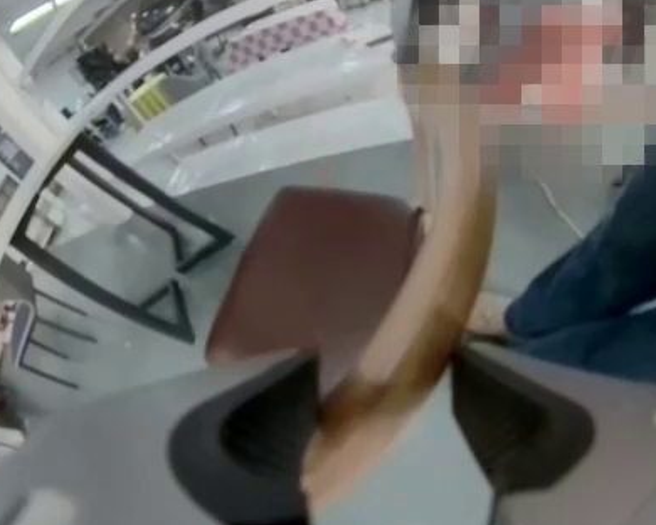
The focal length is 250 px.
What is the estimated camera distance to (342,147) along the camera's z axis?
1.340 m

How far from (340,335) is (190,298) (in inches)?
40.79

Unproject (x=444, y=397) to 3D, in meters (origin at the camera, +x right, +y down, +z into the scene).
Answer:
(0.303, 0.384, 0.618)

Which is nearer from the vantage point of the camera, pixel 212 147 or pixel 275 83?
pixel 275 83

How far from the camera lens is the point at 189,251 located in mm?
1226

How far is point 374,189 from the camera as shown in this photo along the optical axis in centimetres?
99.1

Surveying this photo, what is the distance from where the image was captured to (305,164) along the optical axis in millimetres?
1211

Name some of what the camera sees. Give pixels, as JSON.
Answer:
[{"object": "rail", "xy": [431, 283]}]

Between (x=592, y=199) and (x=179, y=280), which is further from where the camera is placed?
(x=179, y=280)

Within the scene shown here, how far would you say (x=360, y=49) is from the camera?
2.911ft

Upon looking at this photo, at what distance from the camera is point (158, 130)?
4.384ft

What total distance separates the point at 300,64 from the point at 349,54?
0.845 ft

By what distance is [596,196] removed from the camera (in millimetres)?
595

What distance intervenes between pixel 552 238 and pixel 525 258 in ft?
0.436

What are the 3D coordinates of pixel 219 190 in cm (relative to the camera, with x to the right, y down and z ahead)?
(-61.5, -38.1, 136.4)

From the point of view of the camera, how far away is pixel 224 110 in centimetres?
104.7

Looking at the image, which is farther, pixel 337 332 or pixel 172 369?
pixel 172 369

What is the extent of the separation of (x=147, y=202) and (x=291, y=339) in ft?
6.180
